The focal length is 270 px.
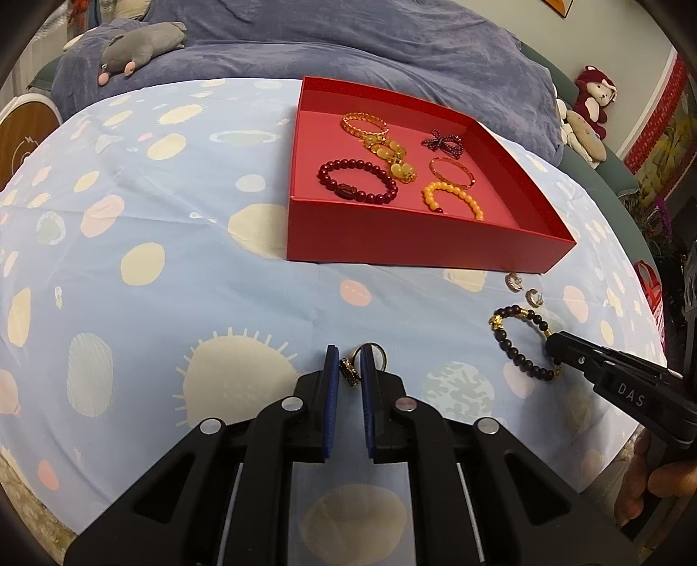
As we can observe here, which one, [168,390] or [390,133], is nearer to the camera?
[168,390]

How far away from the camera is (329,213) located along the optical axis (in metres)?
0.13

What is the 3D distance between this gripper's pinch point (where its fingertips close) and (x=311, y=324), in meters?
0.03

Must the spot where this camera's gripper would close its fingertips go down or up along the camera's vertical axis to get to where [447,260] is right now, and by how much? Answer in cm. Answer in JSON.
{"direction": "up", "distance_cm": 5.0}

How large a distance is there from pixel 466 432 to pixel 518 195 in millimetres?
271

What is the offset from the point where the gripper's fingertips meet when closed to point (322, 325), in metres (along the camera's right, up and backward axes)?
(-0.014, 0.012, -0.012)

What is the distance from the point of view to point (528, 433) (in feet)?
0.42

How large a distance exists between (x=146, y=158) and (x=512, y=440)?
32.2 cm

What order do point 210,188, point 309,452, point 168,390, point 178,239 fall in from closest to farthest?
point 309,452
point 168,390
point 178,239
point 210,188

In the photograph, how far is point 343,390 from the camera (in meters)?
0.13

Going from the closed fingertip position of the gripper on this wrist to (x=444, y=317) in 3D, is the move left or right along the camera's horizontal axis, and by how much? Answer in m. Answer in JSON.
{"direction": "right", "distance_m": 0.062}

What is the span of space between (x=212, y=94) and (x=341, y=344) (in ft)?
1.30

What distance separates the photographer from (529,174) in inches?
14.32

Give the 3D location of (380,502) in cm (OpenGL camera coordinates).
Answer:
(1.5, -10.6, -9.7)

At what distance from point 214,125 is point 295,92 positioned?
15.4 cm

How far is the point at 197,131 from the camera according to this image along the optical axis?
0.723 feet

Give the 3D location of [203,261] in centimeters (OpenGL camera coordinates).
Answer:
(-8.7, 1.3, -14.3)

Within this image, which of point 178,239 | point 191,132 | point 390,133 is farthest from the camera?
point 390,133

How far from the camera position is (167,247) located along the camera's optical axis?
0.468ft

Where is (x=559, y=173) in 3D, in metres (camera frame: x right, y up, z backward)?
(0.513, 0.268, -0.463)

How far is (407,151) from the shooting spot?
0.894ft

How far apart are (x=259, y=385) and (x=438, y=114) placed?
1.210 feet

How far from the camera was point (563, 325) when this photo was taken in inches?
7.38

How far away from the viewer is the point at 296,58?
62.8cm

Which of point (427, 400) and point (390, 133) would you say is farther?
point (390, 133)

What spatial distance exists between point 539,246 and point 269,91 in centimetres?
39.4

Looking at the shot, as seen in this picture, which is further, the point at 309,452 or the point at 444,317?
the point at 444,317
